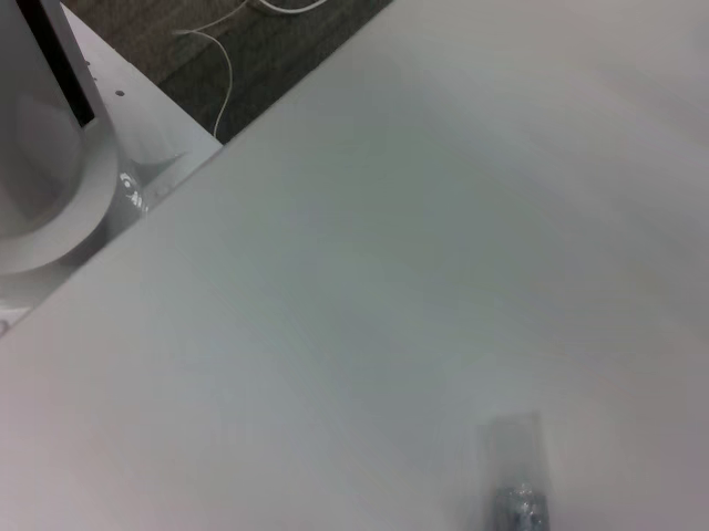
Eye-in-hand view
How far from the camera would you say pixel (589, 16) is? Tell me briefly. About 25.9 centimetres.
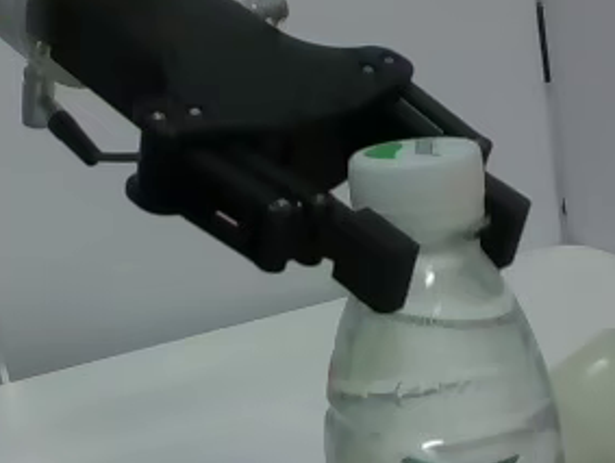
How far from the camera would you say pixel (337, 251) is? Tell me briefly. About 31.7 centimetres.
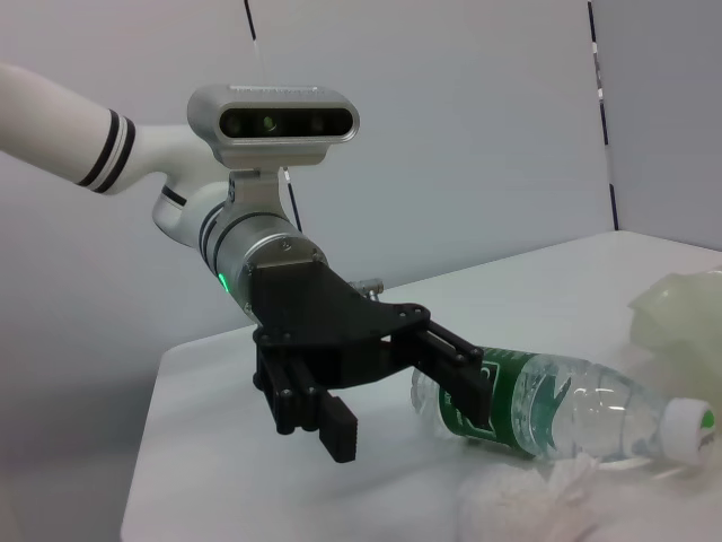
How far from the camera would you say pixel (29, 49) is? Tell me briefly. About 76.9 centimetres.
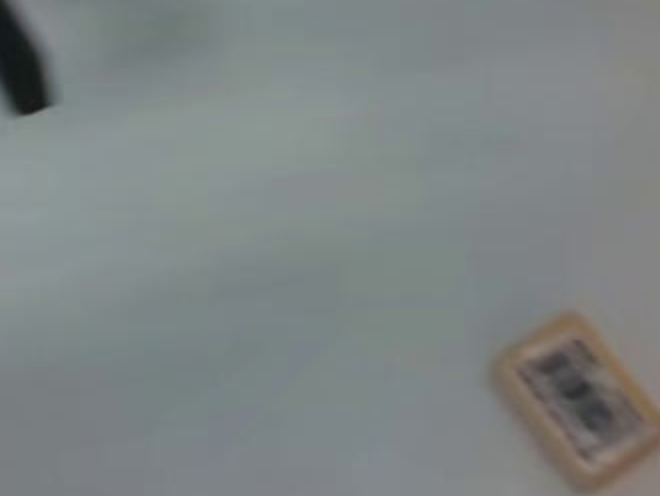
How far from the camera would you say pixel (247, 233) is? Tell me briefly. About 30.1 centimetres.
